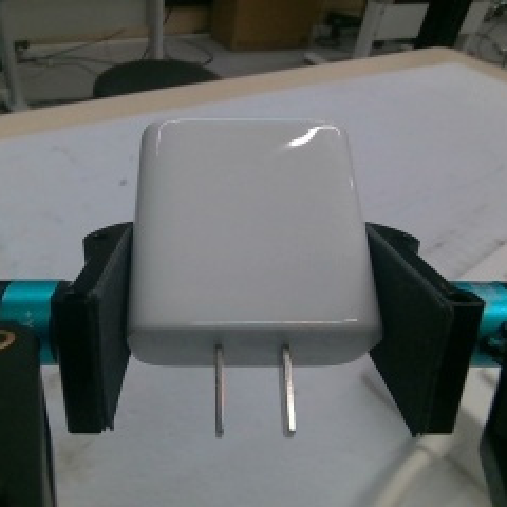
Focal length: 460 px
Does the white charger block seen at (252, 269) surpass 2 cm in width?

Yes.

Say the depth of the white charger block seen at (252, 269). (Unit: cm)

9.2

